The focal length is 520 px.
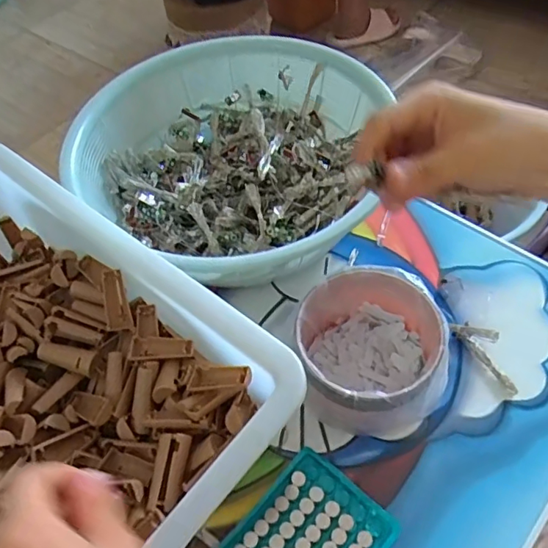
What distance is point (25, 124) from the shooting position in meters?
1.59

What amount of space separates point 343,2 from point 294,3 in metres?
0.16

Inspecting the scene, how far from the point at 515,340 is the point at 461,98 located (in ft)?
0.94

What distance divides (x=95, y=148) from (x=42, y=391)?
0.26 meters

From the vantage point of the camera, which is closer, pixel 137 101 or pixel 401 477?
pixel 401 477

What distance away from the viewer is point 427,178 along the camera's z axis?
260 mm

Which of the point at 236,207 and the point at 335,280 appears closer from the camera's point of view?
the point at 335,280

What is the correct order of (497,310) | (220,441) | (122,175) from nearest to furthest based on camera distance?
(220,441)
(497,310)
(122,175)

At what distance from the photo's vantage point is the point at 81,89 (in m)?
1.62

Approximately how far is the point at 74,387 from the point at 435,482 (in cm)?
30.2

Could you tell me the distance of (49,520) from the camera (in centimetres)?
21.1

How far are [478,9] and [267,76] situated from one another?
138.0 cm

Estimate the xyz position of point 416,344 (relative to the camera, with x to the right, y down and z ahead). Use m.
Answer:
(0.123, 0.061, 0.448)

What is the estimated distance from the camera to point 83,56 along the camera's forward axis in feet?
5.57

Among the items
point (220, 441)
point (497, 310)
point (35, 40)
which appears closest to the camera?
point (220, 441)

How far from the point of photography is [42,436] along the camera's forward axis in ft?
1.29

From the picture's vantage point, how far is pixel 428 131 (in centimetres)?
27.2

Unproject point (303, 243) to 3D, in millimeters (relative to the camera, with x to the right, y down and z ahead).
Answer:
(24, -25, 427)

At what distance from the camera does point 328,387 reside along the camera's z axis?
38.4cm

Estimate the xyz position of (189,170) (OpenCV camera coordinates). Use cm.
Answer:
(-9.1, -11.1, 55.6)

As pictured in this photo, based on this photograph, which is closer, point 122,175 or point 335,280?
point 335,280

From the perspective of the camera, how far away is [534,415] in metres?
0.44

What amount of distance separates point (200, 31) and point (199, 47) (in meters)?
0.94
